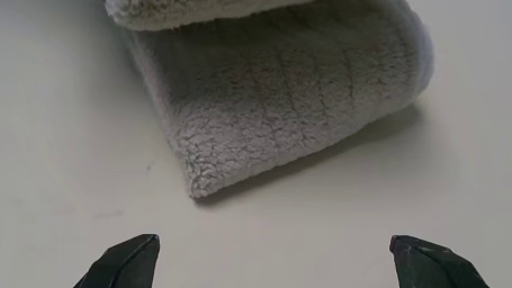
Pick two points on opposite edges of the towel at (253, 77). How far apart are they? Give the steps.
Actual size ≈ 12.0 cm
Opposite edges: (160, 116), (413, 13)
Size in pixels = √((413 - 160)² + (116 - 13)²) = 273 px
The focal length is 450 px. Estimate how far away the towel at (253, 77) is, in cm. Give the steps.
Depth = focal length × actual size / size in pixels = 450 × 12.0 / 273 = 19.8 cm
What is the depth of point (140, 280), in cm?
10.9
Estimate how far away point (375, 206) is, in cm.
19.3
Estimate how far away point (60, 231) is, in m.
0.17
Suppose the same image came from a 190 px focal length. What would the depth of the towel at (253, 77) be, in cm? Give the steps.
Depth = focal length × actual size / size in pixels = 190 × 12.0 / 273 = 8.4 cm
